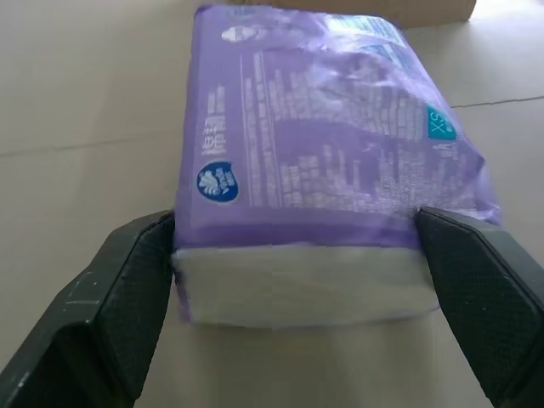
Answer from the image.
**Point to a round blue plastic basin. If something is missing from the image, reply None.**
None

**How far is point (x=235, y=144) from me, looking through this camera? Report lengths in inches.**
3.7

